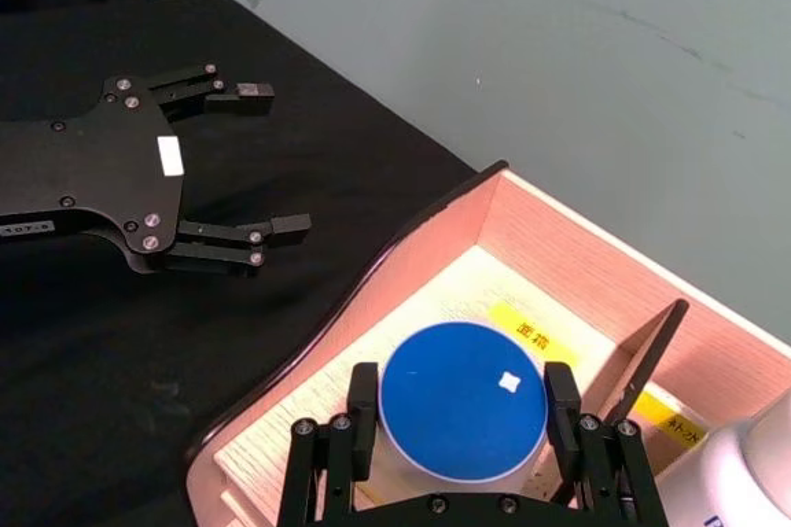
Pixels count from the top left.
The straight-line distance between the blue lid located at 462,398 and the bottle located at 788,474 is 8.4 cm.
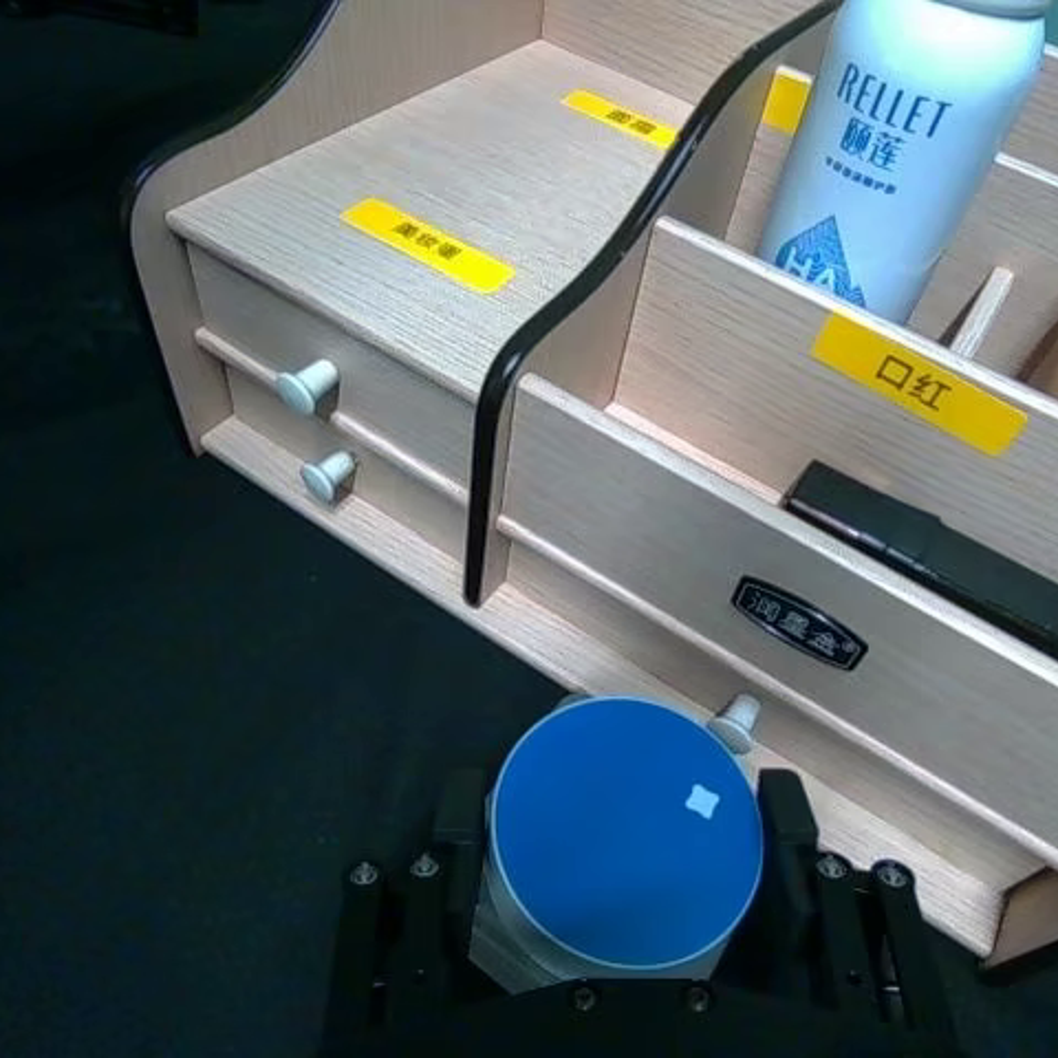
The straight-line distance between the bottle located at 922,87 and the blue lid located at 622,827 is 15.3 cm.
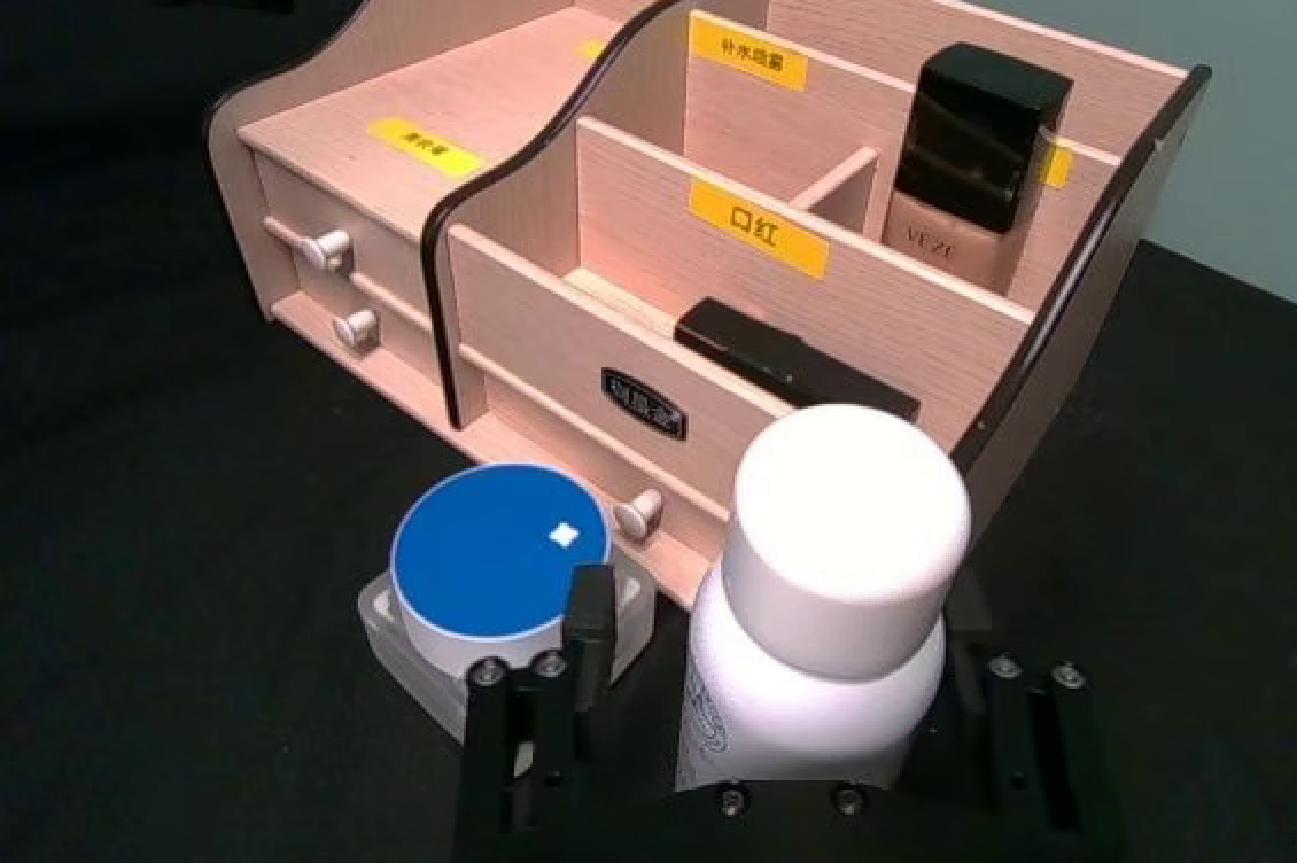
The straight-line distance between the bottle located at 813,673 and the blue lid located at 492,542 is 11.7 cm.
